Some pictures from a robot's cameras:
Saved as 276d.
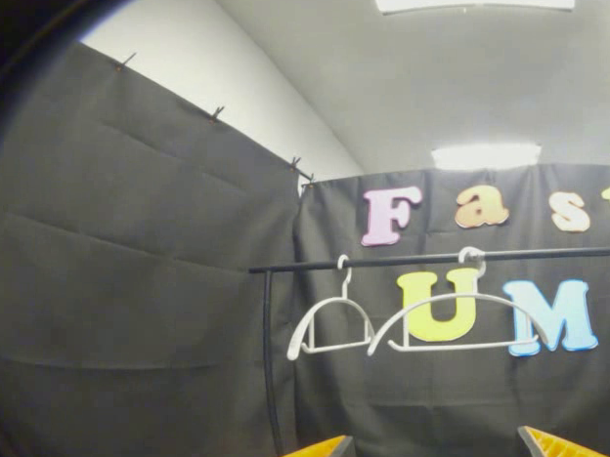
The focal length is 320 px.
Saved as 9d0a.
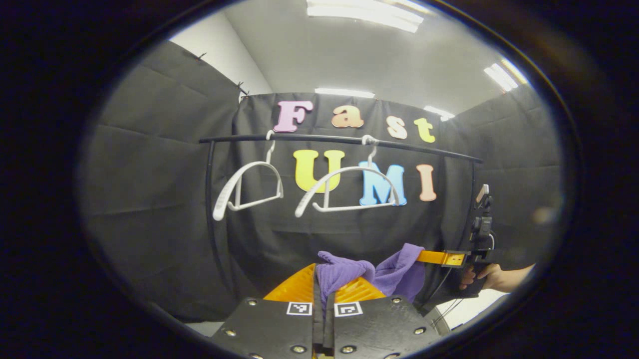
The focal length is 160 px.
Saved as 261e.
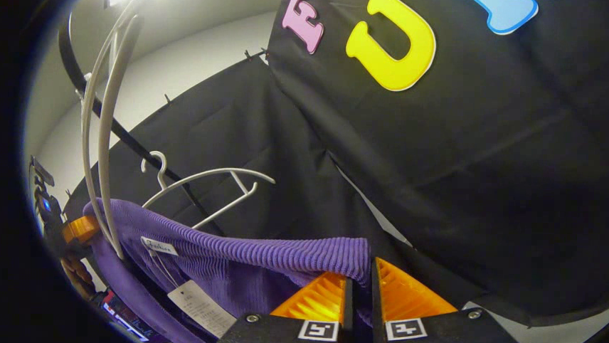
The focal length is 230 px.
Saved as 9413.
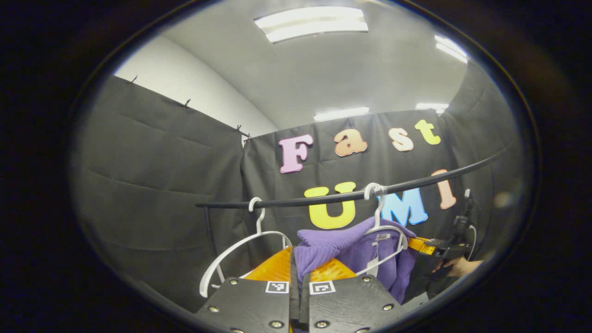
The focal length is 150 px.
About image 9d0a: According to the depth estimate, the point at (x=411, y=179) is 95.5 cm from the camera.
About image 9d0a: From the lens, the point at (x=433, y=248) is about 84.0 cm away.
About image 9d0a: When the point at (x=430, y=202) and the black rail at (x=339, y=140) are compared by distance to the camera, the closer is the black rail at (x=339, y=140).
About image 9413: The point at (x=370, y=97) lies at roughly 208.5 cm from the camera.
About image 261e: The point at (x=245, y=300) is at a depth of 15.7 cm.
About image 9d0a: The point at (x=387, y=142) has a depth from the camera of 36.7 cm.
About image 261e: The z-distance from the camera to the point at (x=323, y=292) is 9.2 cm.
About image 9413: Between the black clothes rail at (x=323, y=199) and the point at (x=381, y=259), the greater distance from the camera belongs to the black clothes rail at (x=323, y=199).
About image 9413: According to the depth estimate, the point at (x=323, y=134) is 117.4 cm from the camera.
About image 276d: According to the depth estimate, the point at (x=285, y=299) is 143.4 cm from the camera.
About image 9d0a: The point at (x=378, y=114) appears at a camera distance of 111.1 cm.
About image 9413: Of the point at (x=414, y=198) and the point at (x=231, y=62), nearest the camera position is the point at (x=414, y=198).
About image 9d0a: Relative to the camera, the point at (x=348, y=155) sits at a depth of 103.7 cm.
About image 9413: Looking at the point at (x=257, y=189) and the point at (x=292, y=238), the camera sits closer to the point at (x=292, y=238).
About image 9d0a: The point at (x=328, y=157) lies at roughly 103.4 cm from the camera.
